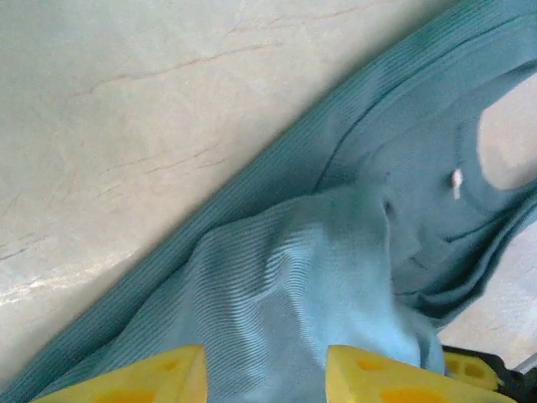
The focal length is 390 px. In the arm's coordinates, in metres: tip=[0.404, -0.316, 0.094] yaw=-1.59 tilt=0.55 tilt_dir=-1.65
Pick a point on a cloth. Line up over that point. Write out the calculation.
Cloth: pixel (345, 211)
Spot straight below the gripper: (163, 233)
Gap right in the image: about 0.067 m
Gap up in the image: about 0.002 m
Image right, in the arm's axes = (cos(yaw), sin(yaw)) = (cos(-1.59), sin(-1.59)) = (-0.019, -1.000)
Image up, in the arm's axes = (-sin(yaw), cos(yaw)) = (1.000, -0.019)
Move = gap right * image right + gap up * image up = 0.067 * (-0.019, -1.000) + 0.002 * (1.000, -0.019) = (0.001, -0.067) m
Target = tip + move = (0.404, -0.316) + (0.001, -0.067) = (0.405, -0.383) m
Length of the move = sqrt(0.001^2 + (-0.067)^2) = 0.067 m
Lined up already (within 0.02 m)? 0.067 >= 0.02, so no
